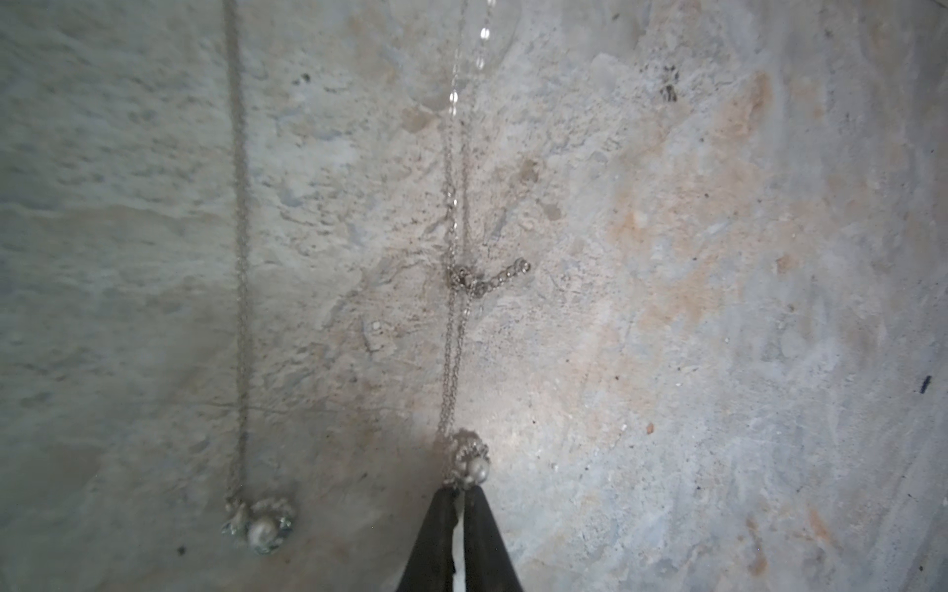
Operator: What would you say the width of the sparkly pendant seen at (258, 525) is? Reply in plain English.
Robot: 0.6 inches, roughly.
Operator: Compute the depth of the sparkly pendant seen at (258, 525) in camera coordinates. Reply in plain English.
Robot: About 3.1 inches.
